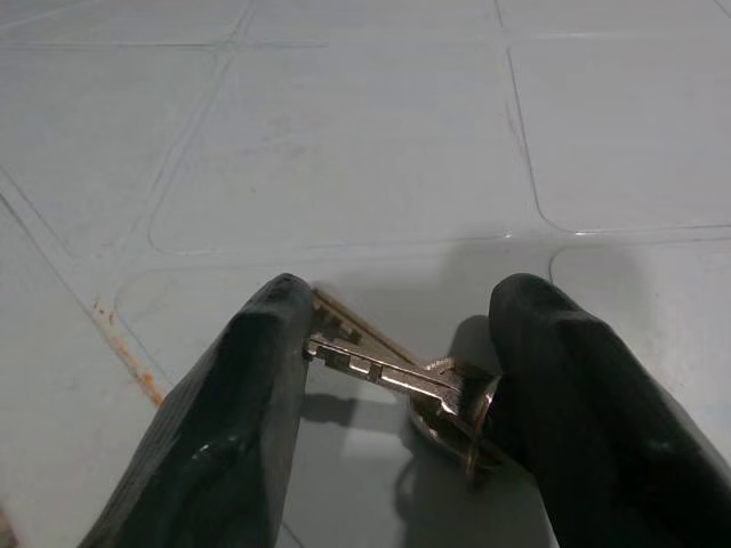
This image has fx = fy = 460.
Please determine how far apart the spot at x=677, y=167 and the keys near x=440, y=394 are. A rough figure will do. Reply in plain English.
Taking depth into account, the spot at x=677, y=167 and the keys near x=440, y=394 are 12 cm apart.
Say which is more distant from the camera: the spot at x=70, y=257 or the keys near x=440, y=394. Reply in plain English.
Of the spot at x=70, y=257 and the keys near x=440, y=394, the more remote from the camera is the spot at x=70, y=257.
What's the depth of the spot at x=677, y=167 in this frame? A rough figure will do. Reply in plain English.
The camera's distance to the spot at x=677, y=167 comes out to 15 cm.
For my depth test, please say which of the spot at x=218, y=241 and the spot at x=391, y=499 is the farther object. Reply in plain English.
Measured from the camera, the farther of the spot at x=218, y=241 and the spot at x=391, y=499 is the spot at x=218, y=241.
What's the distance from my viewpoint to the spot at x=392, y=475? A rough figure will do. Reply in plain English.
The scene depth at the spot at x=392, y=475 is 10 cm.
Estimate the distance between the camera and the spot at x=516, y=385. A rough figure will do. Reply in plain English.
In camera coordinates, the spot at x=516, y=385 has a depth of 9 cm.
What's the camera's distance to the spot at x=111, y=427? A rough figure will do. Reply in plain English.
The spot at x=111, y=427 is at a depth of 10 cm.
What is the Euclidean distance between the spot at x=392, y=475 and the spot at x=111, y=427? A rough figure will do. Reply in plain English.
Straight-line distance, the spot at x=392, y=475 to the spot at x=111, y=427: 6 cm.
